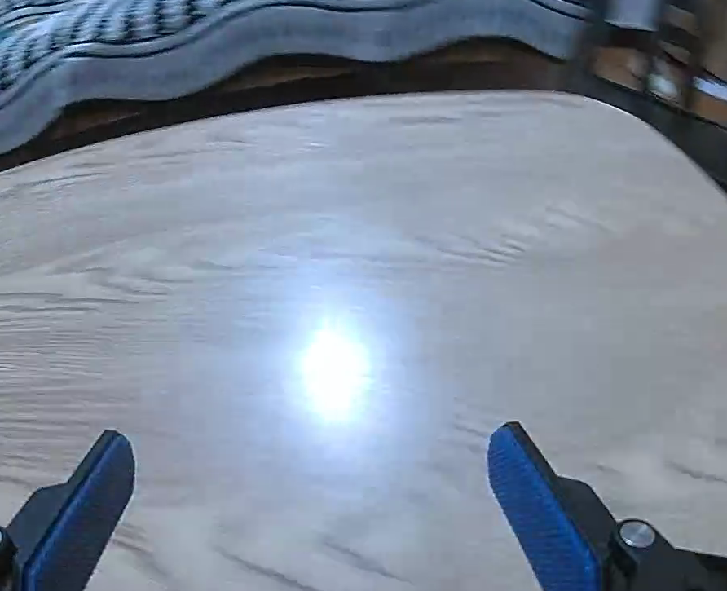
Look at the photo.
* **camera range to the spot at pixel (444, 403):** 23.4 centimetres.
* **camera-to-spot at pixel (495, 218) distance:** 32.1 centimetres.
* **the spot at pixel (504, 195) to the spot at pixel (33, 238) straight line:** 37.4 centimetres.
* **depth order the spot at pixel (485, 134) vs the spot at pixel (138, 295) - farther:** The spot at pixel (485, 134).
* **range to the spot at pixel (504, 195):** 33.9 centimetres.
